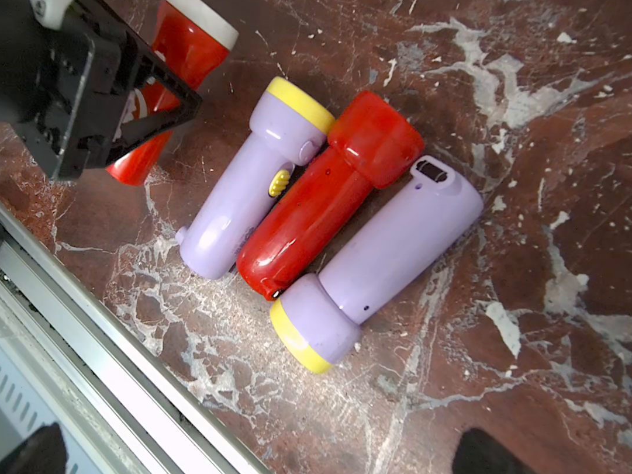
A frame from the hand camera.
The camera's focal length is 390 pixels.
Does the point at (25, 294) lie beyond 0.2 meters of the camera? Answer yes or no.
yes
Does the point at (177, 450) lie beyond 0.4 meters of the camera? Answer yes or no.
no
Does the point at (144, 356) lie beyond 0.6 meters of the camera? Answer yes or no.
no
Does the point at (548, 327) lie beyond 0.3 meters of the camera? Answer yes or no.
no
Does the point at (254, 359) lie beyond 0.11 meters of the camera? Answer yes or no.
yes
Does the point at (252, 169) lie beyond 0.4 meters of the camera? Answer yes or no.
no
